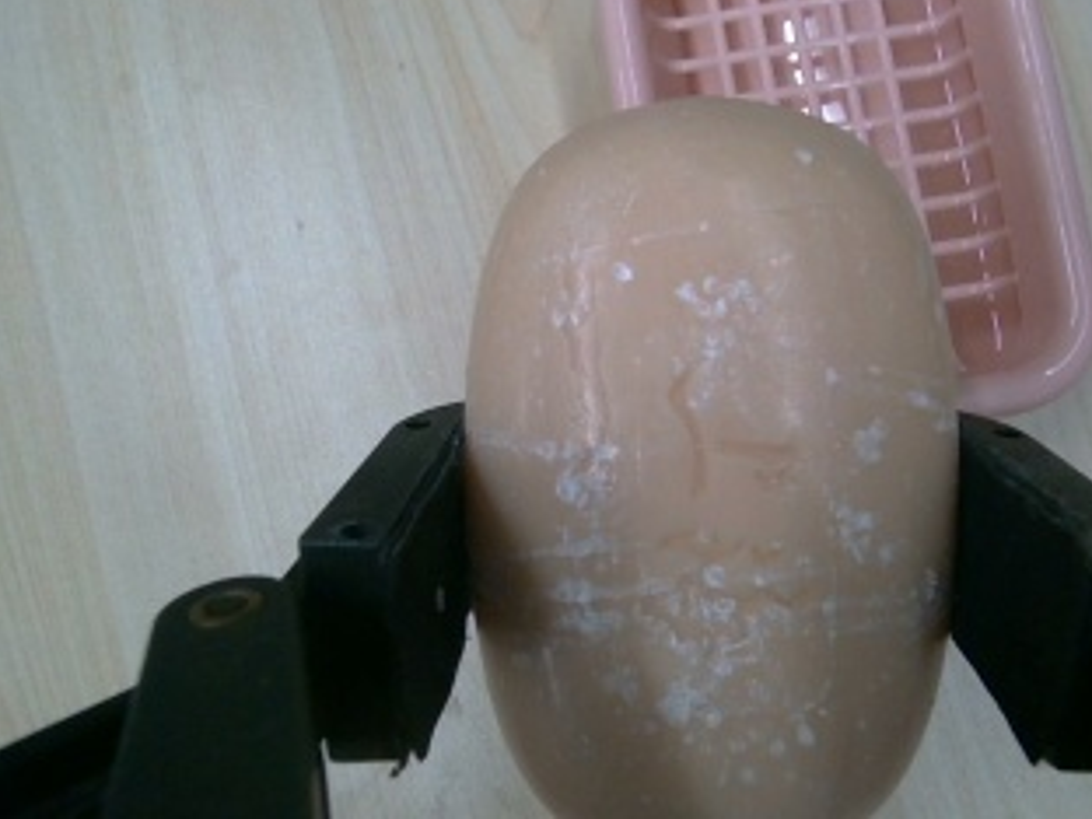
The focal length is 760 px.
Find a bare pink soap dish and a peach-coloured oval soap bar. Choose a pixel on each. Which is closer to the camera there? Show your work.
Bare pink soap dish: pixel (911, 57), depth: about 16.5 cm
Peach-coloured oval soap bar: pixel (712, 369), depth: about 7.2 cm
Compare the depths: 7.2 < 16.5
Closer to the camera: peach-coloured oval soap bar
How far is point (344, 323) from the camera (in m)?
0.179
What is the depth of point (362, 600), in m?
0.066
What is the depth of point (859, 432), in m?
0.074
